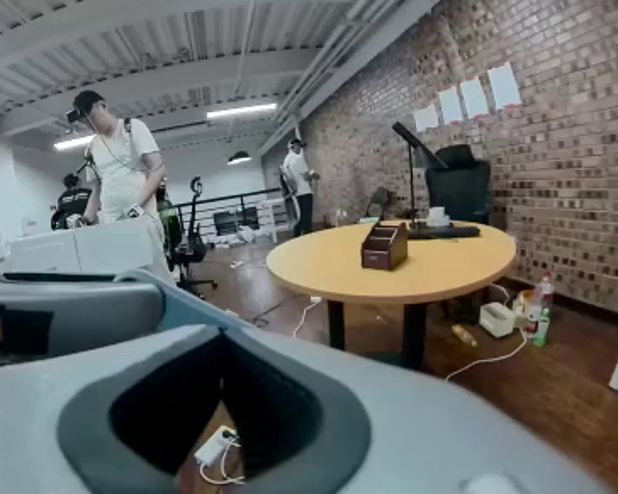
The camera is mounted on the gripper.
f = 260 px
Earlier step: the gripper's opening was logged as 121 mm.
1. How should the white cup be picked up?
Gently, keeping it upright
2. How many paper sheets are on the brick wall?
Four
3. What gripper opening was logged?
The logged gripper opening was 121 mm.
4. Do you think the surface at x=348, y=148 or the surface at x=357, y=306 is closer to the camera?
surface at x=357, y=306
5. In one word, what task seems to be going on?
Teleoperation
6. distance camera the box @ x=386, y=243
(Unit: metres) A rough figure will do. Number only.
0.9
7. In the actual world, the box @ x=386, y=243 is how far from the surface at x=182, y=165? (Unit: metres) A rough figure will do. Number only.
4.8
